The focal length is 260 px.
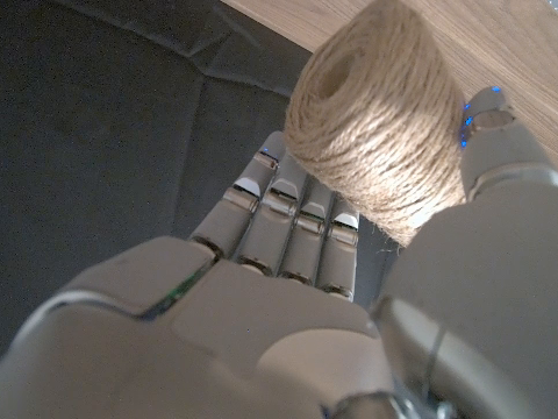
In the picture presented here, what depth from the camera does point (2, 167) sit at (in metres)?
0.410

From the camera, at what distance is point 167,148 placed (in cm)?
43.2

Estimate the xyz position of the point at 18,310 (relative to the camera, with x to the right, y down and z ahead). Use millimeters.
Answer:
(-373, 136, 419)

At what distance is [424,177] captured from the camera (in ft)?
0.308

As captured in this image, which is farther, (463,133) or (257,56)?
(257,56)

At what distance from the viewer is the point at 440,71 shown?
3.37 inches

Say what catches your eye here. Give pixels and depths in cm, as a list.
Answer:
- twine-wrapped cylinder (370, 116): 8.7 cm

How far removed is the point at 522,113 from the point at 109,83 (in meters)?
0.652

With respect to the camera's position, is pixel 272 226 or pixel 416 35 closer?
pixel 416 35

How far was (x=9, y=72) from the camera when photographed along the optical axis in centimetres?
40.6

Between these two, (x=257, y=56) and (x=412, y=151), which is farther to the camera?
(x=257, y=56)

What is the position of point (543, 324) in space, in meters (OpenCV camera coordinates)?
(0.042, 0.017, 0.036)

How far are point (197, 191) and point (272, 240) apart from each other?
358 mm

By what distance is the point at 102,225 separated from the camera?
0.426 m

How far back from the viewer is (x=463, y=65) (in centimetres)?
34.9

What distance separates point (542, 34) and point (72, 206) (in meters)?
0.646

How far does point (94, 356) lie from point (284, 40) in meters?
0.491

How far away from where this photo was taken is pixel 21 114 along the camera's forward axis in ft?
1.344
